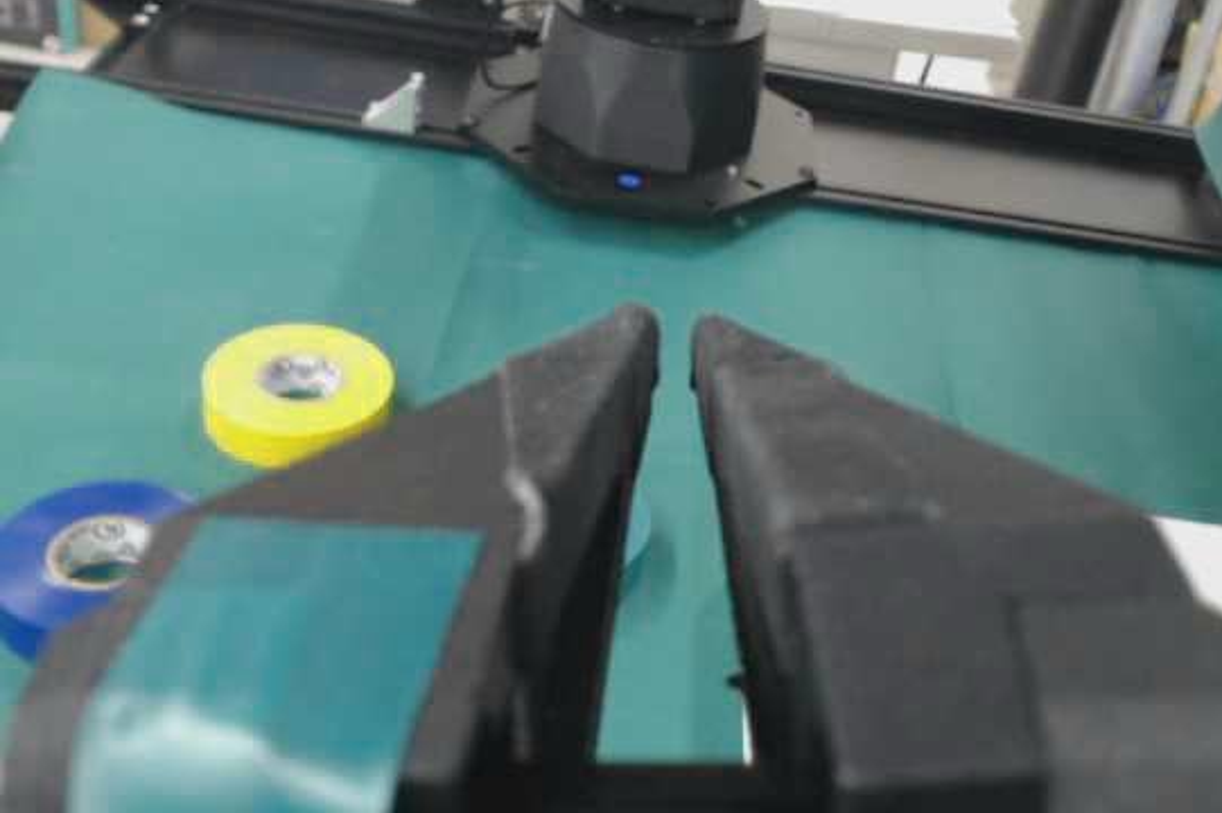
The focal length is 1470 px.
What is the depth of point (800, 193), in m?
0.833
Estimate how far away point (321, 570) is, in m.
0.082
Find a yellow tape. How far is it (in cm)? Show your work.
Position in the image: (287, 389)
Endpoints: (206, 425), (381, 350)
Apparent size = √((381 − 206)² + (425 − 350)²) = 190 px
Real size ≈ 7.8 cm
Distance = focal length × real size / apparent size = 1470 × 7.8 / 190 = 60.3 cm
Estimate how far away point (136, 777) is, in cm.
7.2
